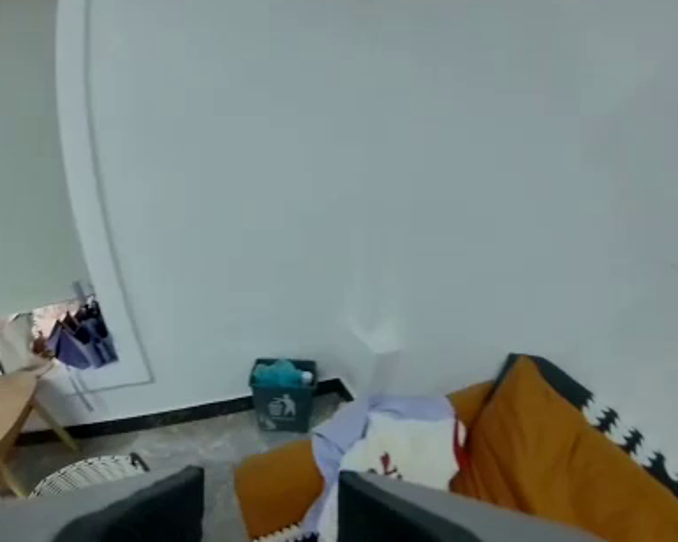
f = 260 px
Farther one, the garment at pixel 402,446 or the surface at 36,359? Answer: The surface at 36,359
